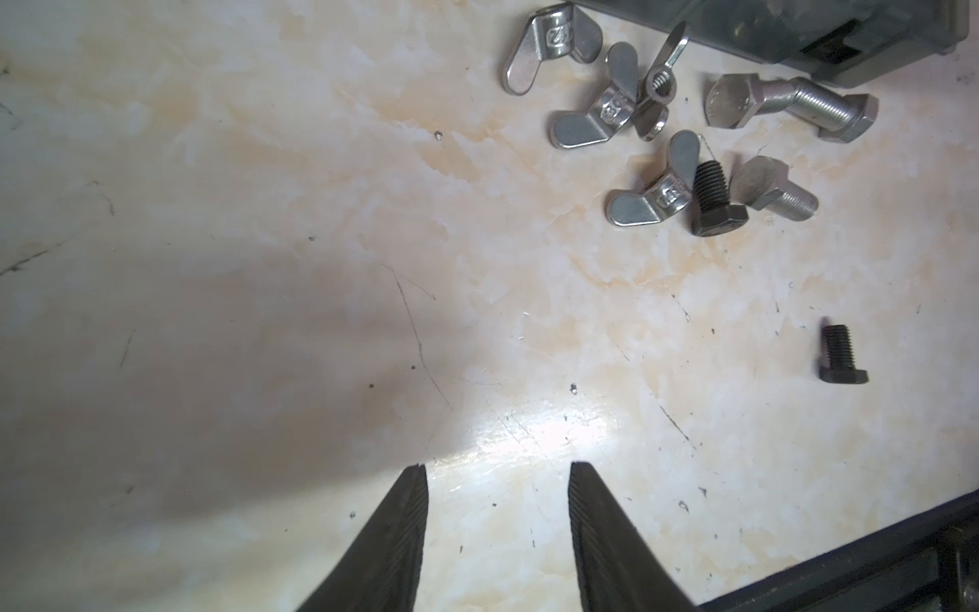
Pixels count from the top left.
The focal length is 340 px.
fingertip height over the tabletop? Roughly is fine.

2 inches

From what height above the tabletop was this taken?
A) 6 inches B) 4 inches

A

